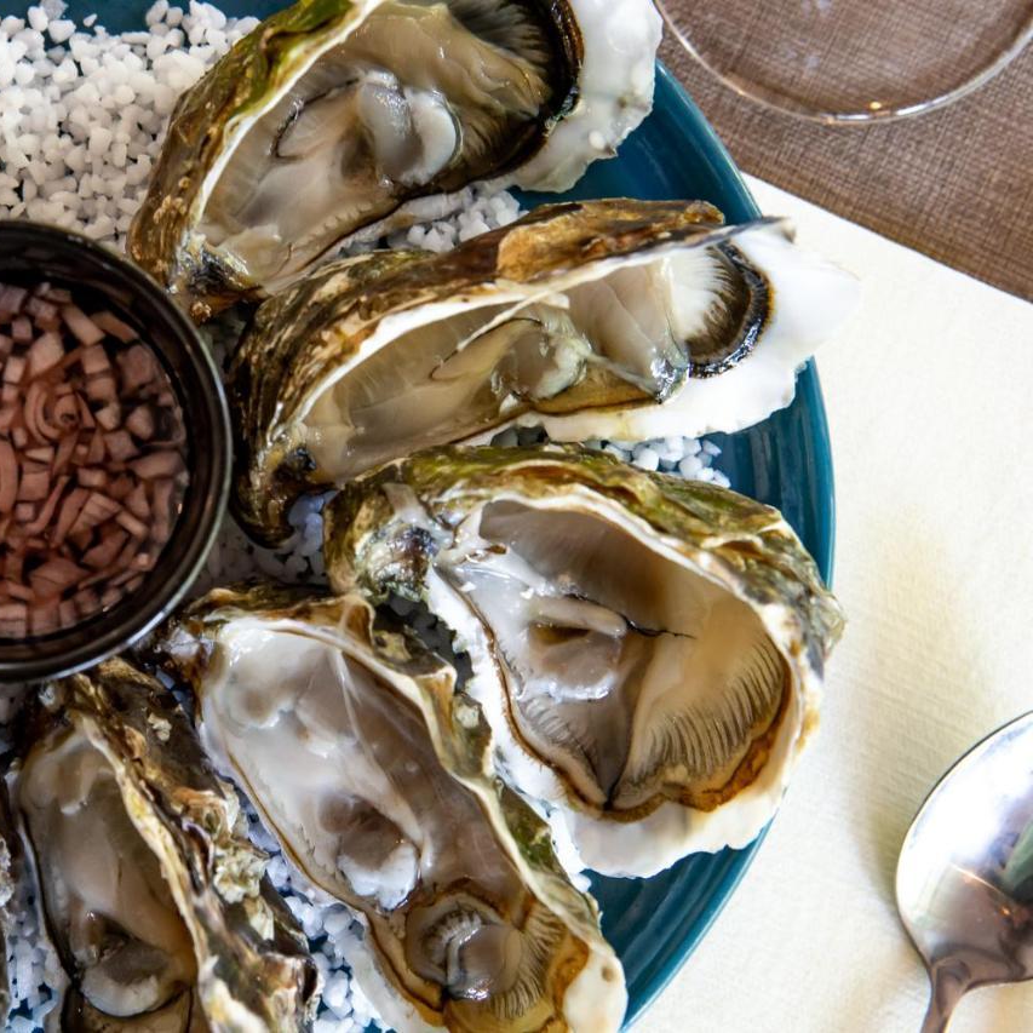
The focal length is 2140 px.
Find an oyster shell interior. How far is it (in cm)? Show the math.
Location: (608, 633)
Endpoints: (380, 470), (790, 773)
Apparent size = √((790 - 380)² + (773 - 470)²) = 510 px
Real size ≈ 7.8 cm
Depth = focal length × real size / apparent size = 2140 × 7.8 / 510 = 32.7 cm
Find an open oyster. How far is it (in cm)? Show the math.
Location: (524, 344)
Endpoints: (236, 401), (850, 280)
Apparent size = √((850 - 236)² + (401 - 280)²) = 626 px
Real size ≈ 9.7 cm
Depth = focal length × real size / apparent size = 2140 × 9.7 / 626 = 33.2 cm
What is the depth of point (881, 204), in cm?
38.1
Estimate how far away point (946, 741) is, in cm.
37.2
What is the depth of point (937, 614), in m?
0.373
